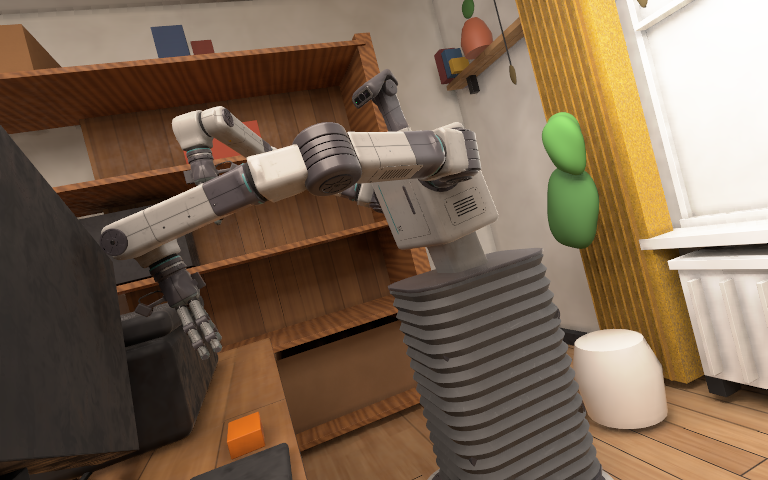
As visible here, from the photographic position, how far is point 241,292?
8.909ft

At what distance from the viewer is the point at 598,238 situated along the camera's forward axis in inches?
84.66

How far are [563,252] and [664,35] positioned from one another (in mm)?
1371

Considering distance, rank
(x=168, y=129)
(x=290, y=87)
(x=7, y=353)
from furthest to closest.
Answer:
(x=290, y=87), (x=168, y=129), (x=7, y=353)

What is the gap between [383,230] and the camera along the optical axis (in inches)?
113.83

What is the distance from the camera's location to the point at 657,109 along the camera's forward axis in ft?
6.344

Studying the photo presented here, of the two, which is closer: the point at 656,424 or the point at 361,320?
the point at 656,424

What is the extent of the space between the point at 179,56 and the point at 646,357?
8.724ft

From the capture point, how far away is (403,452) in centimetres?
202.4

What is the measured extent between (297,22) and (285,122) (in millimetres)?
870

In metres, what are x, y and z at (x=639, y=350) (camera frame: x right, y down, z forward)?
(1.070, 0.463, 1.715)

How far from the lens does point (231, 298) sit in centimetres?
269.4

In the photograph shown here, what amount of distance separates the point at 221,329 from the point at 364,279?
101.1cm

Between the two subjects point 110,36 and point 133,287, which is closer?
point 133,287

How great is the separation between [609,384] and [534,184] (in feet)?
5.057

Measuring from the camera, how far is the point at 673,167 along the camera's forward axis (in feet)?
6.333

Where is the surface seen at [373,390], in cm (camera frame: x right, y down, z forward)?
(-6.5, 92.6, 252.2)

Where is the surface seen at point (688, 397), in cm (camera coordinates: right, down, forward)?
(138.4, 71.6, 186.2)

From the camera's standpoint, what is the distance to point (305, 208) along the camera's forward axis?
2.886 metres

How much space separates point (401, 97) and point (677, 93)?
1.971 m

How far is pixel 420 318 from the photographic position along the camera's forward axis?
106.6 centimetres

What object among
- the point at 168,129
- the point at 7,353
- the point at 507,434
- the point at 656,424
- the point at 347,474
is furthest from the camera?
the point at 168,129
